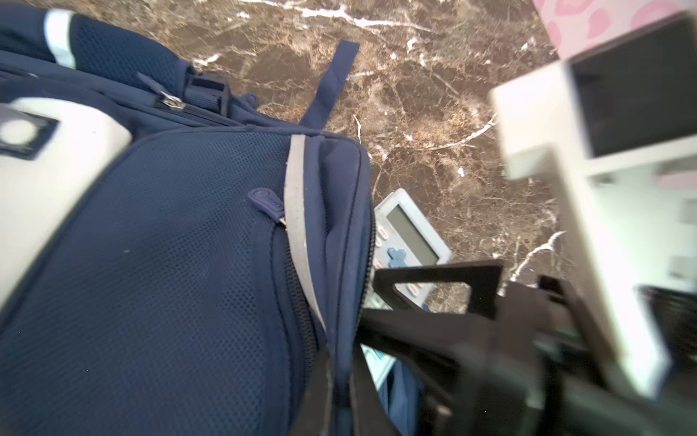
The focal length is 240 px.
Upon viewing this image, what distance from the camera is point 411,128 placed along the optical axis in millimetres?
288

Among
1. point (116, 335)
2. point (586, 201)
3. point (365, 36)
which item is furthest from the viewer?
point (365, 36)

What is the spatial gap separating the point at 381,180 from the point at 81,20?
0.25 meters

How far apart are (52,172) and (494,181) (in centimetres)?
39.2

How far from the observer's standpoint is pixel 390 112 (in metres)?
0.28

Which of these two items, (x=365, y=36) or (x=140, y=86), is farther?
(x=365, y=36)

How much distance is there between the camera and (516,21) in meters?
0.40

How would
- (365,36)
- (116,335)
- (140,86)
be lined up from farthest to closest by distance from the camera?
(365,36)
(140,86)
(116,335)

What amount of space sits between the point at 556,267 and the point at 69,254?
17.59 inches

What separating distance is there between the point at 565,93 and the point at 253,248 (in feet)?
0.41

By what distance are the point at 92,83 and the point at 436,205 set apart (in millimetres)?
307

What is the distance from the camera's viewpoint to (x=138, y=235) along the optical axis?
11.6 cm

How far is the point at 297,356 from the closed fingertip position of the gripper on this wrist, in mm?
21

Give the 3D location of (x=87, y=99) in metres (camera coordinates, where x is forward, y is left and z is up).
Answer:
(0.150, 0.156, 0.068)

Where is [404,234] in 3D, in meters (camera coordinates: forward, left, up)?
(0.213, -0.056, -0.014)

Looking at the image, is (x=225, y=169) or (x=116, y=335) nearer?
(x=116, y=335)

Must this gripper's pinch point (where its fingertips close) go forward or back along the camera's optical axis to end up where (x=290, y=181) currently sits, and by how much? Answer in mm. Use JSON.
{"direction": "forward", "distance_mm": 23}

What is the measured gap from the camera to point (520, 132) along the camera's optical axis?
0.08 m

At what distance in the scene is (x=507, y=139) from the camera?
3.15 inches

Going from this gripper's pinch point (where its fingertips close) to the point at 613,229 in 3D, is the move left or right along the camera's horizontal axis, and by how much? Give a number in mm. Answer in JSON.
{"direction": "right", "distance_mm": 79}

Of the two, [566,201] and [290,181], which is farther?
[290,181]

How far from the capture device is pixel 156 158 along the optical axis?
0.442 feet

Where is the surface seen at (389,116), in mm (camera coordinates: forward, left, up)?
(283, -57, 109)

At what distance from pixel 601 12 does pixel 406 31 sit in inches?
14.53

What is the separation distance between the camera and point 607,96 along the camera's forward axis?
67 millimetres

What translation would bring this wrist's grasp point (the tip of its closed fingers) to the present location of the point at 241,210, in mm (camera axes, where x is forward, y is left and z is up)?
(31, 51, 53)

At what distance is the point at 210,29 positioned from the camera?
0.24 meters
